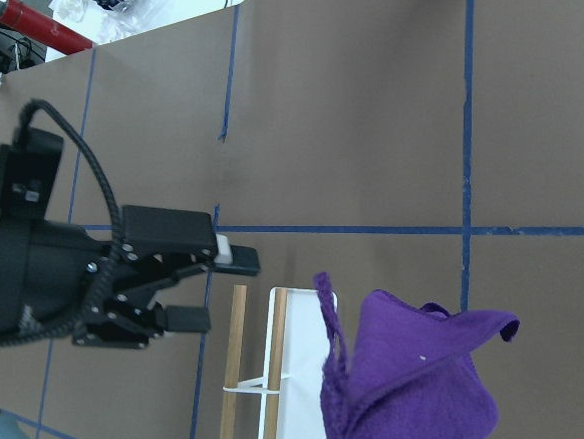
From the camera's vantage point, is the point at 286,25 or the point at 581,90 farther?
the point at 286,25

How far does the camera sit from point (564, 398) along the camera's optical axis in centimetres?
48.2

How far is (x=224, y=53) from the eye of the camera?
0.833 m

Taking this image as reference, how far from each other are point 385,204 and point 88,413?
67.7cm

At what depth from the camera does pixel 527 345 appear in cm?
50.8

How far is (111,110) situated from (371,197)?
629 mm

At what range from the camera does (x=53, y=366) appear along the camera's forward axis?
3.098 ft

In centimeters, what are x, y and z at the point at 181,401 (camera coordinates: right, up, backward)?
(-18.0, -29.5, -75.6)

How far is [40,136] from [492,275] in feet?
1.568

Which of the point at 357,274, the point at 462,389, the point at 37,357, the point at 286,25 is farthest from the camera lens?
the point at 37,357

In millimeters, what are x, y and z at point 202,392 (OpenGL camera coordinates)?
(-142, -273, -736)

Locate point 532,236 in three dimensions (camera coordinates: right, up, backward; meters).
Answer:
(0.274, -0.019, -0.524)

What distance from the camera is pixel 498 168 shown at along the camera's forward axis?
0.556m

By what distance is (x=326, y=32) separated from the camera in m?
0.722

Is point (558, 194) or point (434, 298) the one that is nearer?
point (558, 194)

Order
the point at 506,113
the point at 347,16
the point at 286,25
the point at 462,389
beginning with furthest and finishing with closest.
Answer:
1. the point at 286,25
2. the point at 347,16
3. the point at 506,113
4. the point at 462,389

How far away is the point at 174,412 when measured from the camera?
2.493ft

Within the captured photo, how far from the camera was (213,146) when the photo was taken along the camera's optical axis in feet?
2.665

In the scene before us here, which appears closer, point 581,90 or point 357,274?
point 581,90

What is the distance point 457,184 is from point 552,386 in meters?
0.251

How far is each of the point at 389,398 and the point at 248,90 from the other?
662mm

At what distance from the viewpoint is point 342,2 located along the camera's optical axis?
28.19 inches

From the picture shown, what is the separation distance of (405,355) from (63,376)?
887 mm
